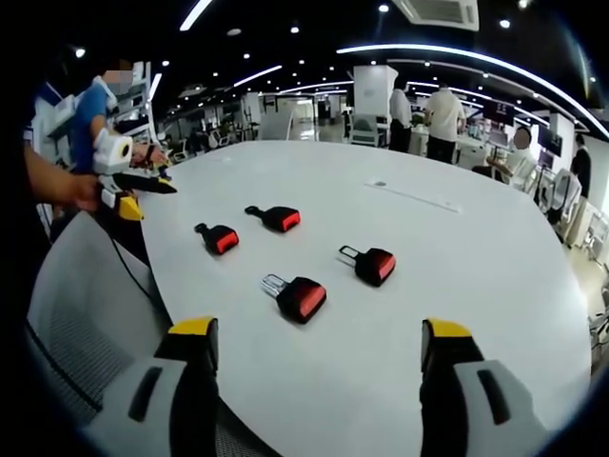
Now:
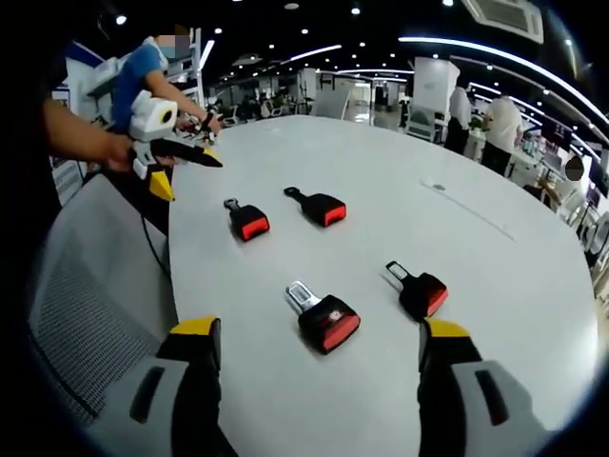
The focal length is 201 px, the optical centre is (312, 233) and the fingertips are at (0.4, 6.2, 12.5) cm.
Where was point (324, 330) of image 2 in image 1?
[298, 301]
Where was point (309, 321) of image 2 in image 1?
[285, 299]
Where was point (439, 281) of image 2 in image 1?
[385, 251]
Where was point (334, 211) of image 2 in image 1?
[290, 218]
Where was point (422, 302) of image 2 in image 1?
[373, 268]
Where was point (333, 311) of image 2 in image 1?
[301, 286]
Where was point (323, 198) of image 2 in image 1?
[278, 210]
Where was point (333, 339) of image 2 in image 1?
[307, 308]
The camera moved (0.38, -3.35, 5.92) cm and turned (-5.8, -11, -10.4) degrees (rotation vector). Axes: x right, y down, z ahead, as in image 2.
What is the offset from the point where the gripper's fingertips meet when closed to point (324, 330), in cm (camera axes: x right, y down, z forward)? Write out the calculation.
Match in image 1: (298, 301)
Lens distortion: too large to triangulate
Depth ≈ 16.6 cm
Right of the camera ≈ 1.1 cm
Down from the camera ≈ 8.8 cm
Offset = (right, down, depth) - fingertips = (1.1, 8.8, 16.6) - (0.4, 6.2, 12.5) = (0.7, 2.6, 4.1) cm
Between the fingers? no
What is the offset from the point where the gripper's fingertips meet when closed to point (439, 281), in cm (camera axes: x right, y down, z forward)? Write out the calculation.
Match in image 1: (385, 251)
Lens distortion: too large to triangulate
Depth ≈ 19.8 cm
Right of the camera ≈ 14.9 cm
Down from the camera ≈ 5.7 cm
Offset = (right, down, depth) - fingertips = (14.9, 5.7, 19.8) - (0.4, 6.2, 12.5) = (14.5, -0.5, 7.3) cm
Between the fingers? no
